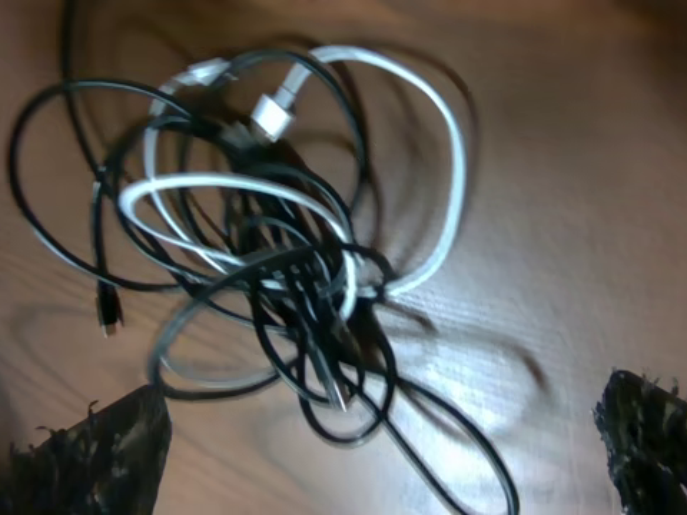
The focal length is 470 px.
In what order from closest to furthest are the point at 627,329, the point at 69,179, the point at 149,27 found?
the point at 627,329
the point at 149,27
the point at 69,179

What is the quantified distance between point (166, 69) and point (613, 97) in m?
0.21

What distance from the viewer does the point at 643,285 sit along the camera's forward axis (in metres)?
0.17

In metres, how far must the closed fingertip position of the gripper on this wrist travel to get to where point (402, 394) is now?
0.14

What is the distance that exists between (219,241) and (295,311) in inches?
2.40

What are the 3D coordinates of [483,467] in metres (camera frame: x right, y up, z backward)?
(0.066, -0.099, -0.215)

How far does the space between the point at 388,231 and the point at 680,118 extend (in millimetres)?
117

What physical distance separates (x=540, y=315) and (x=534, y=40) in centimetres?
10.7

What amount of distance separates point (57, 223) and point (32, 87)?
8.2cm

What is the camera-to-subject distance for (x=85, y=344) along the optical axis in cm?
32.1

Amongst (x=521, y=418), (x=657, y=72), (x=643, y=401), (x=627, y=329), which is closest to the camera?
(x=643, y=401)

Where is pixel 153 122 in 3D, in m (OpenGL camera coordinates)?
(-0.097, 0.070, -0.244)

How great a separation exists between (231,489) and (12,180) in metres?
0.24

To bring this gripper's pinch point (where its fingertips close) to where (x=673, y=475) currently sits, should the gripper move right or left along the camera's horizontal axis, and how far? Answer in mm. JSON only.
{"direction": "right", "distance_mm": 50}

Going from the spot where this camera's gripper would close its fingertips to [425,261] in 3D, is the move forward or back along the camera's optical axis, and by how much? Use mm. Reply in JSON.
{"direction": "forward", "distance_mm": 110}

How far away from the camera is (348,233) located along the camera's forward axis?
211 mm

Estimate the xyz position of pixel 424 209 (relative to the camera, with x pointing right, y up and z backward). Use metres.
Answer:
(0.035, 0.021, -0.199)

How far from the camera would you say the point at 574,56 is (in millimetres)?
162

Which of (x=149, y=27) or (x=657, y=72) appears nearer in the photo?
(x=657, y=72)

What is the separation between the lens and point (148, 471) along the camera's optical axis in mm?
93

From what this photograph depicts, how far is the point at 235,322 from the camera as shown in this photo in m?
0.26

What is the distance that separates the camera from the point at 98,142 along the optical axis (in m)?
0.27

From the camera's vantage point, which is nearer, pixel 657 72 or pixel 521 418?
pixel 657 72

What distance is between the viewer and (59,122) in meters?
0.28

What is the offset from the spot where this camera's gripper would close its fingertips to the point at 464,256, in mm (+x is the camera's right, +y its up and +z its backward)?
(46, 35, -102)

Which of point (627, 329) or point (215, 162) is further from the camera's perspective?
point (215, 162)

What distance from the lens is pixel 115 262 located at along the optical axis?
0.949 ft
